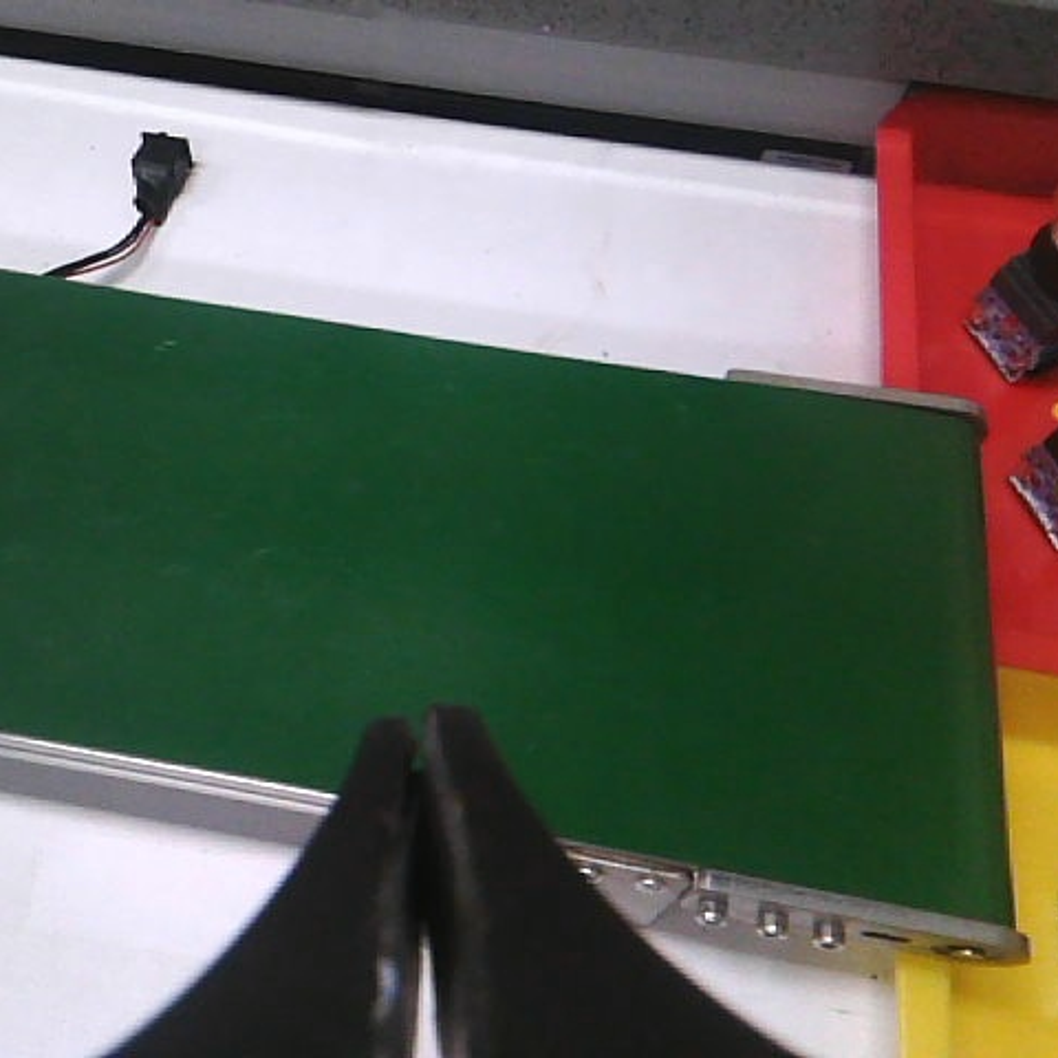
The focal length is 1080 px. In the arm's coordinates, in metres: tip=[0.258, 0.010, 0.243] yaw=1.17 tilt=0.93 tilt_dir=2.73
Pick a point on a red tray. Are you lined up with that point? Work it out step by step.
Red tray: at (1012, 591)
Going straight down, the gripper lands at: (434, 1017)
Error right in the image: about 0.201 m
Error up in the image: about 0.138 m
Image right, in the arm's axes = (cos(yaw), sin(yaw)) = (cos(1.17), sin(1.17)) = (0.390, 0.921)
Image up, in the arm's axes = (-sin(yaw), cos(yaw)) = (-0.921, 0.390)
Move = error right * image right + error up * image up = 0.201 * (0.390, 0.921) + 0.138 * (-0.921, 0.390) = (-0.049, 0.239) m
Goal = tip + move = (0.258, 0.010) + (-0.049, 0.239) = (0.209, 0.249) m
Distance to move = sqrt((-0.049)^2 + 0.239^2) = 0.244 m
Lined up (within 0.02 m)? 0.244 >= 0.02, so no
